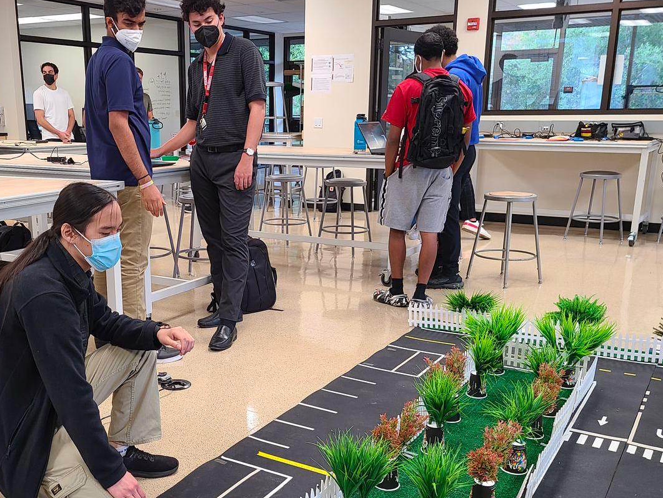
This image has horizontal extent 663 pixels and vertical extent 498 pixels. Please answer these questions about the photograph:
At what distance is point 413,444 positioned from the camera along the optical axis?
2108mm

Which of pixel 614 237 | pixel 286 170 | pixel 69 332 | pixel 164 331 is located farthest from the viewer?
pixel 286 170

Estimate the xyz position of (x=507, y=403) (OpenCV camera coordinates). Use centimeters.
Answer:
(55, 49, 211)

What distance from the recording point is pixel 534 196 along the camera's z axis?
437 cm

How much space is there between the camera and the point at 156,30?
1061cm

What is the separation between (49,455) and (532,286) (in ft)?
11.3

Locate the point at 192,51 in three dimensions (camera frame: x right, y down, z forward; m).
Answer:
(-2.47, -3.48, 11.46)

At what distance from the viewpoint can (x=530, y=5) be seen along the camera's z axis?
6.72 metres

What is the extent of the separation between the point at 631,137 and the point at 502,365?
4163 mm

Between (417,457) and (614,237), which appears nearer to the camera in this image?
(417,457)

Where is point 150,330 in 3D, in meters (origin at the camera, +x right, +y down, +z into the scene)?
(-0.52, 0.23, 1.83)

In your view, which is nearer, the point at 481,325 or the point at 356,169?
the point at 481,325

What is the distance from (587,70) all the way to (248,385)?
5.37m

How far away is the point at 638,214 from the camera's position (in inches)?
232

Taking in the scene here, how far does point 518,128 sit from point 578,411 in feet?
16.1

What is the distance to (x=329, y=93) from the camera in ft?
24.9

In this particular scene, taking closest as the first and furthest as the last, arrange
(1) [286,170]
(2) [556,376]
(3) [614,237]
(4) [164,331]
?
1. (4) [164,331]
2. (2) [556,376]
3. (3) [614,237]
4. (1) [286,170]

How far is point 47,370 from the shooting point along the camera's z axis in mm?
1471

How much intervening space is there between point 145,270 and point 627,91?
529 cm

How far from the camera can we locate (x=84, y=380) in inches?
59.8

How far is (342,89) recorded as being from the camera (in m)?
7.51

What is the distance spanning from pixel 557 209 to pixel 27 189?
5.61m

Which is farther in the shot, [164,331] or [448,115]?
[448,115]
